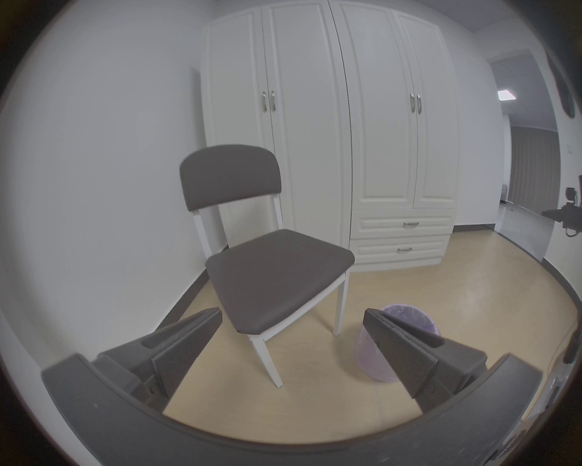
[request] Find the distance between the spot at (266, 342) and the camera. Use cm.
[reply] about 62.8 centimetres
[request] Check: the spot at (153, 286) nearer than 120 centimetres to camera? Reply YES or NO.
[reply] YES
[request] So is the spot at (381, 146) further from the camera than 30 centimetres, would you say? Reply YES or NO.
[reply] YES
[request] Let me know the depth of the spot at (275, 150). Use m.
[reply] about 0.761 metres
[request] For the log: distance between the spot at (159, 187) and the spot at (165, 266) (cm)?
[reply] about 43.2 centimetres
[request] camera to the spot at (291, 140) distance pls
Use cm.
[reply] about 73.1 centimetres
